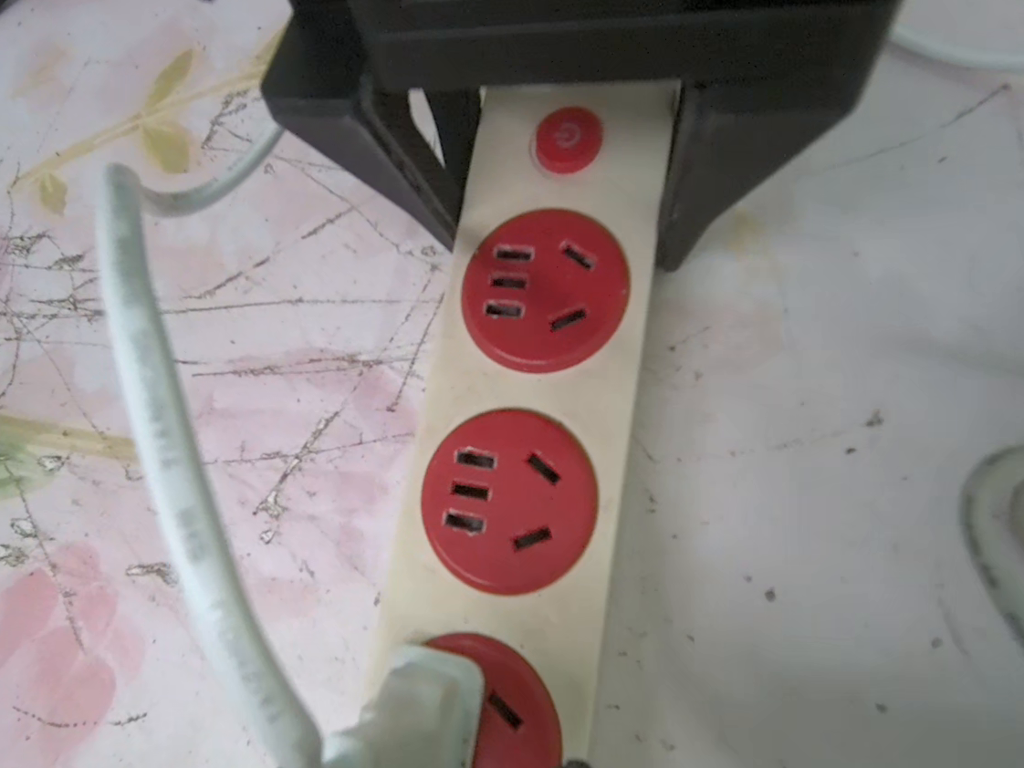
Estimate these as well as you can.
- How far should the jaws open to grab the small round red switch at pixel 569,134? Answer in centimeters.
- approx. 1.5 centimeters
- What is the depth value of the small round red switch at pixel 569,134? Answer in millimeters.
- approx. 145 millimeters
